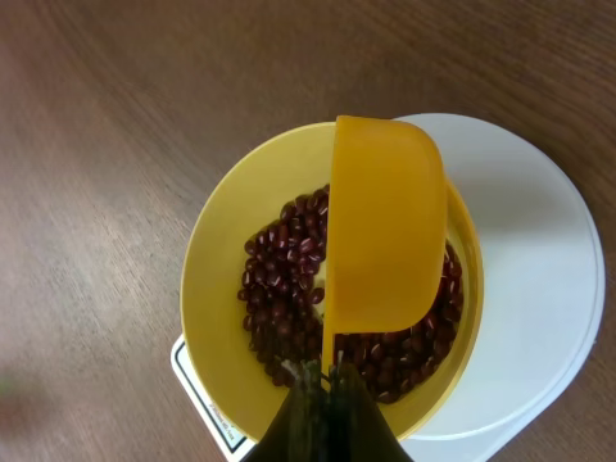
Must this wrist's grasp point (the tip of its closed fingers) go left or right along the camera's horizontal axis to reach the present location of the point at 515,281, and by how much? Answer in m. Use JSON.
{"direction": "right", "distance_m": 0.076}

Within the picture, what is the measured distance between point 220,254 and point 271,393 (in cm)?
6.2

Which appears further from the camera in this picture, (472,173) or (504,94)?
(504,94)

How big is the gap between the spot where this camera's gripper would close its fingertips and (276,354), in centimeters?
8.7

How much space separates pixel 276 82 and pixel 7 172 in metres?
0.295

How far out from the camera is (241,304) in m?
0.189

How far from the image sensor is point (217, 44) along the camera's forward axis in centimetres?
31.5

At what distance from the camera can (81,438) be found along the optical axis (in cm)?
30.3

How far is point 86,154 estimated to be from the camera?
36.0 centimetres

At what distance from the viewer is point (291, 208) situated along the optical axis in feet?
0.627

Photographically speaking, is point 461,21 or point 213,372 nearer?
point 213,372

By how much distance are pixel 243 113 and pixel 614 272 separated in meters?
0.236

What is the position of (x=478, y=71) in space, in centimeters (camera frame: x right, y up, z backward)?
(9.3, 8.7, -22.0)

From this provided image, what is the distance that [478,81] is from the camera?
21.9cm

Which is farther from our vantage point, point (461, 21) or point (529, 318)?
point (461, 21)

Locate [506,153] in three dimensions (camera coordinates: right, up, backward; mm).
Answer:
(84, 33, -170)

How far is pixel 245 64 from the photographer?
0.298m

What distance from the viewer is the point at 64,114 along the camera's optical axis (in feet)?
1.264

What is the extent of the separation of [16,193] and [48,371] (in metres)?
0.171

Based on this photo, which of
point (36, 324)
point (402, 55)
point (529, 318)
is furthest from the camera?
point (36, 324)

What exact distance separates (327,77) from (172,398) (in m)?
0.228

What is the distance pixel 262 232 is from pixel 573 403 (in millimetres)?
157

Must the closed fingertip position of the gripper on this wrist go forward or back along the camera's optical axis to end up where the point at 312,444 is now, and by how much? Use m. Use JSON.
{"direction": "back", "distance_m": 0.032}

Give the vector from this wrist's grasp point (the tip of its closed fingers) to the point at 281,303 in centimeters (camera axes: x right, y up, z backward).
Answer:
(-1.7, 0.3, -8.8)

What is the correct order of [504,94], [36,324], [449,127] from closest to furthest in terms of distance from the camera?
1. [449,127]
2. [504,94]
3. [36,324]

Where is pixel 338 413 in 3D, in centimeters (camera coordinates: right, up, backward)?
(0.5, -3.2, -7.2)

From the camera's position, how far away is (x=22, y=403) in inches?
13.31
